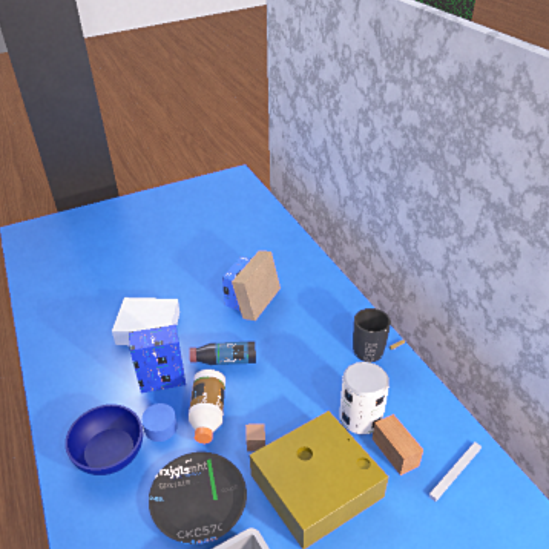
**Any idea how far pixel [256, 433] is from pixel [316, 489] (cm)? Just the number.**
15.1

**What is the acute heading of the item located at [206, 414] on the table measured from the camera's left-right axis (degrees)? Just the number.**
90

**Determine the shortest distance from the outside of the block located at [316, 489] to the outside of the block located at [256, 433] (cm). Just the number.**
2.5

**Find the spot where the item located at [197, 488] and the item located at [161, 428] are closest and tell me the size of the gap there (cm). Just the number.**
5.0

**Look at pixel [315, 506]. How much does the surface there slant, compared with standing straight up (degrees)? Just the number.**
90

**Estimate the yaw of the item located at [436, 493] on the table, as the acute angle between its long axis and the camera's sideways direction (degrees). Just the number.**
46

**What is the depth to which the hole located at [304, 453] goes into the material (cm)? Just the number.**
1.2

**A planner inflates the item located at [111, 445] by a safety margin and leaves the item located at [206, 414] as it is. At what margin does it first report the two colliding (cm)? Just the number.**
8.0

